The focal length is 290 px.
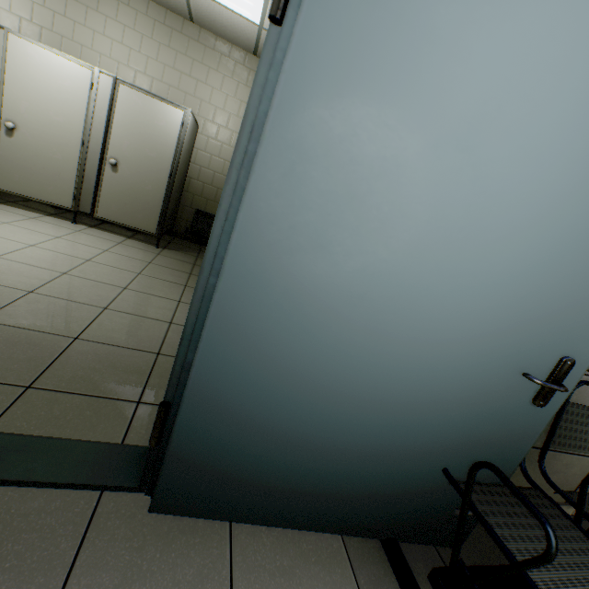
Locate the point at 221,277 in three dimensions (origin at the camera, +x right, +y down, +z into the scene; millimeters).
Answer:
(-211, -49, 850)

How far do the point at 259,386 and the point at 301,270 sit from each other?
420 millimetres

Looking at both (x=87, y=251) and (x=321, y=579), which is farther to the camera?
(x=87, y=251)

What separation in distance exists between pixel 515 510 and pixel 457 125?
1.42 meters

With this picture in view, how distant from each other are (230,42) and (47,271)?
4505 mm

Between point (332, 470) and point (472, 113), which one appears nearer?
point (472, 113)

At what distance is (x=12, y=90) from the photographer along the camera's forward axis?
11.2ft

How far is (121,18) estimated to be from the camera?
172 inches

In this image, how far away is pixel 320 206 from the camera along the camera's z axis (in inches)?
32.4

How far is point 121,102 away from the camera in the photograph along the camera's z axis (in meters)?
3.76

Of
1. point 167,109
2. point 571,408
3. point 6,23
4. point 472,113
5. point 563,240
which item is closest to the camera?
point 472,113

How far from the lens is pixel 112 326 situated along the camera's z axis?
2.17 metres

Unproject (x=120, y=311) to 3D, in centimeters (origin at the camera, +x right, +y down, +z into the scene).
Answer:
(-142, 14, 239)

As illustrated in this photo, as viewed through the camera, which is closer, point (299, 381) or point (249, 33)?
point (299, 381)

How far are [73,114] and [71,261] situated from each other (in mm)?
2132

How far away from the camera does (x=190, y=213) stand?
5.48 m

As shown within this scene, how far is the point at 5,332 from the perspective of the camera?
1.73 metres

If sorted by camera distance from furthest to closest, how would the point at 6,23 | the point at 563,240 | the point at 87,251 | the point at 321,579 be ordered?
the point at 6,23 → the point at 87,251 → the point at 321,579 → the point at 563,240

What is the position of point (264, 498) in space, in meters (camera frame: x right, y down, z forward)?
(-0.12, 0.79, 1.15)

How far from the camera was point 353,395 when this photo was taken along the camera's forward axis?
104 cm

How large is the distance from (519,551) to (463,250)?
101 centimetres

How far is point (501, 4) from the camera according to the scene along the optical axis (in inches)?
28.5

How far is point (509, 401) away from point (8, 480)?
6.12 feet
